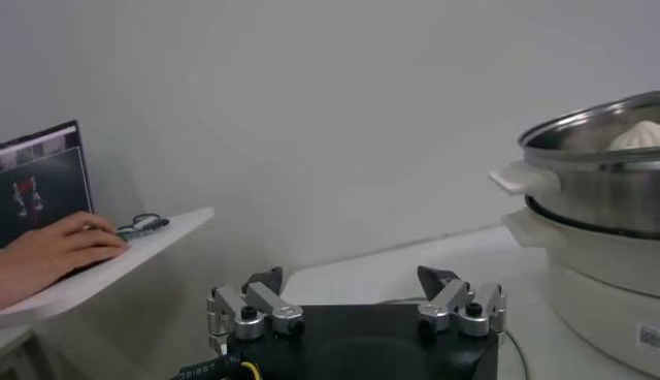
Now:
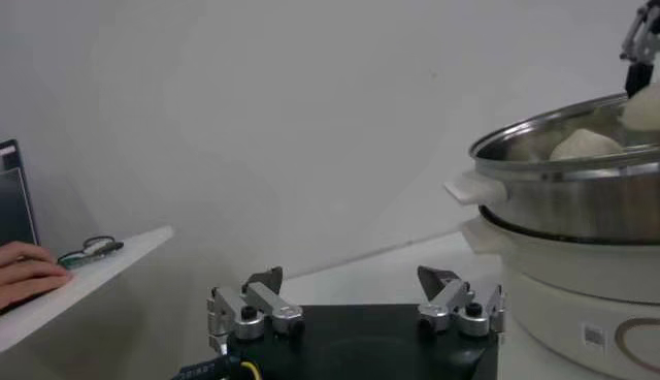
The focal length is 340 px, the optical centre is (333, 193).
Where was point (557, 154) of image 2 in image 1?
[617, 144]
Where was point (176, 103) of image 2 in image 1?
[221, 89]
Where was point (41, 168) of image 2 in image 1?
[97, 148]
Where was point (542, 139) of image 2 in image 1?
[601, 130]
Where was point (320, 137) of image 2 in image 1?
[359, 125]
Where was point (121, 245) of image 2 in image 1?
[167, 222]
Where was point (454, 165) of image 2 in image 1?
[497, 158]
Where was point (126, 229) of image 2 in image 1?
[170, 209]
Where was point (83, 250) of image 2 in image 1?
[132, 225]
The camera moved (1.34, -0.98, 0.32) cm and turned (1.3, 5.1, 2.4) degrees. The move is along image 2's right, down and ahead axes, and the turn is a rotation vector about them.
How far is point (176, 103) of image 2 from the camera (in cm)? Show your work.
In image 1: (221, 89)
Lens distortion: small
With the camera's turn undone = (221, 89) rotated by (-1.3, -5.1, -2.4) degrees = (183, 99)
Disparity in x = 183 − 176 = 7 px, too small to triangulate
Depth by eye ≈ 70.5 cm
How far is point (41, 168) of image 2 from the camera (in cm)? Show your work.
In image 1: (97, 148)
Lens distortion: small
With the camera's turn undone = (97, 148) rotated by (-1.3, -5.1, -2.4) degrees = (48, 164)
Disparity in x = 48 − 41 = 7 px, too small to triangulate
Depth by eye ≈ 76.0 cm
